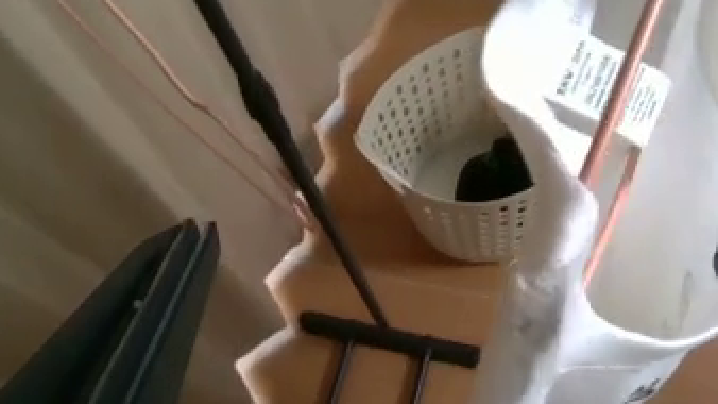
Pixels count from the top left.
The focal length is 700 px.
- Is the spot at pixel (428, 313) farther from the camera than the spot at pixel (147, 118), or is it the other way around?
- The spot at pixel (428, 313)
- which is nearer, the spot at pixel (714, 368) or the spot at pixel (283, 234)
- The spot at pixel (714, 368)
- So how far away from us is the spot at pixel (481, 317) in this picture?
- 1.38 metres
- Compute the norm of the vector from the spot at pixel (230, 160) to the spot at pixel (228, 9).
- 0.25 metres
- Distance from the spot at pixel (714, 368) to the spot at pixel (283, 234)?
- 0.90 metres
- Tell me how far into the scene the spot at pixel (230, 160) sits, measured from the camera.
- 1.24 metres
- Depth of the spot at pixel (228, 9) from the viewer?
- 1.16 metres
